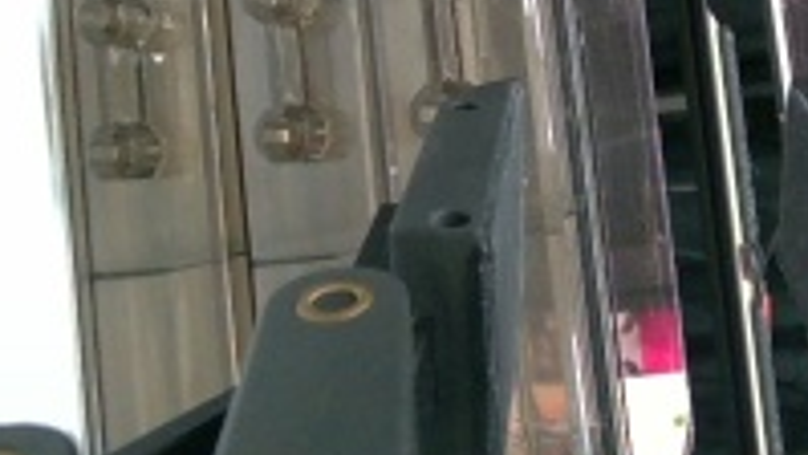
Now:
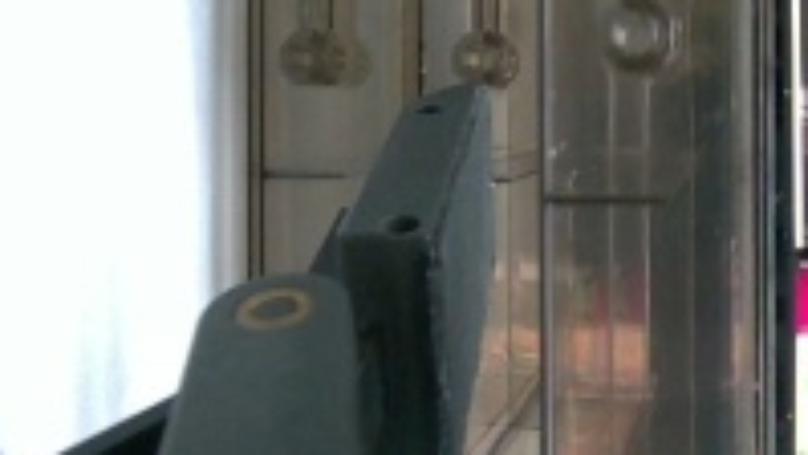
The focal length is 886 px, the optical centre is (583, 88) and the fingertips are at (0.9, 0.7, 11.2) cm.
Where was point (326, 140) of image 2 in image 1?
[148, 234]
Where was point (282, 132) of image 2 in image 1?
[99, 230]
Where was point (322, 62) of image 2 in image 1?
[131, 155]
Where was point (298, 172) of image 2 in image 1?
[124, 271]
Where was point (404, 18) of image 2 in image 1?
[217, 100]
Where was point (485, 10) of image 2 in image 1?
[284, 83]
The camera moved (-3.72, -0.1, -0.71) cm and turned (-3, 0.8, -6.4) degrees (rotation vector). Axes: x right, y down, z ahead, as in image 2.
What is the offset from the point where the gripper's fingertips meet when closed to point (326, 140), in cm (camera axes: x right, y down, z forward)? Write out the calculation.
In image 1: (148, 234)
Lens distortion: small
Without the rotation = (148, 234) rotated by (3, -0.8, 6.4) degrees = (124, 138)
Disparity in x = 124 − 326 = -202 px
Pixels from centre = 124 − 583 = -459 px
Depth = (focal length × move right − pixels from centre × move ahead) ÷ disparity = (886 × (-3.72) − (-459) × (-0.71)) ÷ (-202) = (-3295.92 − 325.89) ÷ (-202) = -3621.81 ÷ (-202) = 17.9 cm
Right of the camera = (x − centre x) × depth ÷ focal length = (326 − 583) × 17.9 ÷ 886 = -5.2 cm
Down from the camera = (y − centre y) × depth ÷ focal length = (140 − 88) × 17.9 ÷ 886 = 1.1 cm
Offset = (right, down, depth) − fingertips = (-5.2, 1.1, 17.9) − (0.9, 0.7, 11.2) = (-6.1, 0.4, 6.7) cm
Between the fingers? no
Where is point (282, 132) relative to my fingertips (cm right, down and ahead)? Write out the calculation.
In image 1: (99, 230)
Lens distortion: small
Without the rotation = (99, 230) rotated by (3, -0.8, 6.4) degrees = (75, 128)
Disparity in x = 75 − 282 = -207 px
Pixels from centre = 75 − 583 = -508 px
Depth = (focal length × move right − pixels from centre × move ahead) ÷ disparity = (886 × (-3.72) − (-508) × (-0.71)) ÷ (-207) = (-3295.92 − 360.68) ÷ (-207) = -3656.6 ÷ (-207) = 17.7 cm
Right of the camera = (x − centre x) × depth ÷ focal length = (282 − 583) × 17.7 ÷ 886 = -6.0 cm
Down from the camera = (y − centre y) × depth ÷ focal length = (132 − 88) × 17.7 ÷ 886 = 0.9 cm
Offset = (right, down, depth) − fingertips = (-6.0, 0.9, 17.7) − (0.9, 0.7, 11.2) = (-6.9, 0.2, 6.5) cm
Between the fingers? no
